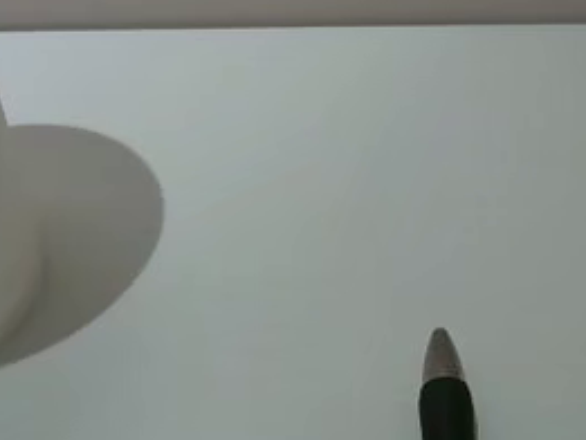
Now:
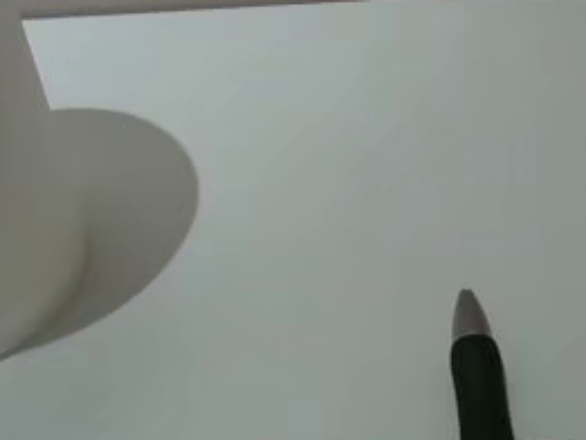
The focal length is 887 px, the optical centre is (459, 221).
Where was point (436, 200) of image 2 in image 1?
[410, 229]
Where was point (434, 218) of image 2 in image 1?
[407, 247]
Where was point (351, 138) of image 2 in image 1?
[325, 161]
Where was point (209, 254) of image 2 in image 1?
[172, 278]
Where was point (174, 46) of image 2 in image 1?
[147, 61]
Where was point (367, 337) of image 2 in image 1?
[332, 370]
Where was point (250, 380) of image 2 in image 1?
[208, 412]
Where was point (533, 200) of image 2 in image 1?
[510, 231]
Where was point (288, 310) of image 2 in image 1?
[251, 339]
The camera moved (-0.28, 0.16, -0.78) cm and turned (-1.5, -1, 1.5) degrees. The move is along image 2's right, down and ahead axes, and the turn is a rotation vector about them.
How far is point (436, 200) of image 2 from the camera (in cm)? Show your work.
Same point in image 1: (410, 229)
Lens distortion: small
Without the rotation = (410, 229) rotated by (1.5, 1, -1.5) degrees = (425, 207)
Shift in x = 425 − 436 = -11 px
Pixels from centre = 425 − 459 = -34 px
Depth = (focal length × move right − pixels from centre × move ahead) / shift = (887 × (-0.28) − (-34) × (-0.78)) / (-11) = (-248.36 − 26.52) / (-11) = -274.88 / (-11) = 25.0 cm
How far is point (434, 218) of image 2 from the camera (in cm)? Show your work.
Same point in image 1: (407, 247)
Lens distortion: small
Without the rotation = (407, 247) rotated by (1.5, 1, -1.5) degrees = (423, 225)
Shift in x = 423 − 434 = -11 px
Pixels from centre = 423 − 459 = -36 px
Depth = (focal length × move right − pixels from centre × move ahead) / shift = (887 × (-0.28) − (-36) × (-0.78)) / (-11) = (-248.36 − 28.08) / (-11) = -276.44 / (-11) = 25.1 cm
